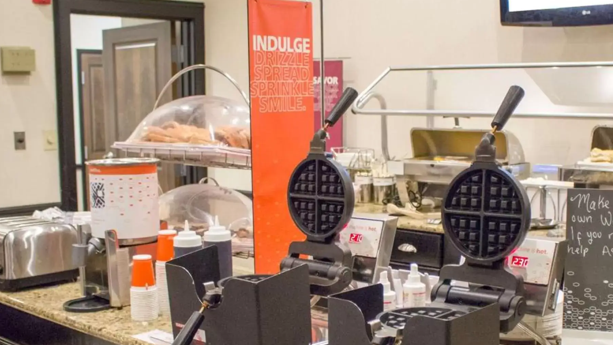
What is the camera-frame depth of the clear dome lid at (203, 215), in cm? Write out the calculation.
Edge pixels: (159, 196), (252, 233)
Real size across the line of sight ≈ 38.2 cm
Size in pixels = √((252 − 159)² + (233 − 196)²) = 100 px
Focal length ≈ 810 px
Distance from the camera = focal length × real size ÷ size in pixels = 810 × 38.2 ÷ 100 = 309.4 cm
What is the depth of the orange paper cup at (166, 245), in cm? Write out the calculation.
Edge pixels: (168, 229), (163, 261)
Real size across the line of sight ≈ 9.2 cm
Size in pixels = √((168 − 163)² + (261 − 229)²) = 32 px
Distance from the camera = focal length × real size ÷ size in pixels = 810 × 9.2 ÷ 32 = 232.9 cm
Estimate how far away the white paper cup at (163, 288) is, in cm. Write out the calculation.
Edge pixels: (160, 261), (164, 316)
Real size across the line of sight ≈ 15.2 cm
Size in pixels = √((164 − 160)² + (316 − 261)²) = 55 px
Distance from the camera = focal length × real size ÷ size in pixels = 810 × 15.2 ÷ 55 = 223.9 cm
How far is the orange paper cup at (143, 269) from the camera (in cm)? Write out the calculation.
Edge pixels: (142, 254), (142, 287)
Real size across the line of sight ≈ 8.8 cm
Size in pixels = 287 − 254 = 33 px
Distance from the camera = focal length × real size ÷ size in pixels = 810 × 8.8 ÷ 33 = 216.0 cm
